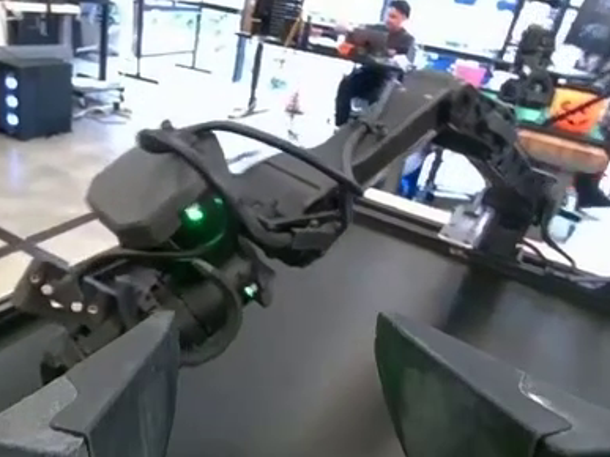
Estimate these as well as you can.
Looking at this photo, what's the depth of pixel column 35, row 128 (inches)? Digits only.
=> 90.7
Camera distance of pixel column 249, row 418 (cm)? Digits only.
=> 39.3
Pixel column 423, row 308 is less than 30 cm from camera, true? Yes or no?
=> No
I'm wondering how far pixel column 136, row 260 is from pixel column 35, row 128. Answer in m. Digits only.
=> 2.398
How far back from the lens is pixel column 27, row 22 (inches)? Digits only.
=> 87.1
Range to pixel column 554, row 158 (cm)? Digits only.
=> 168.9
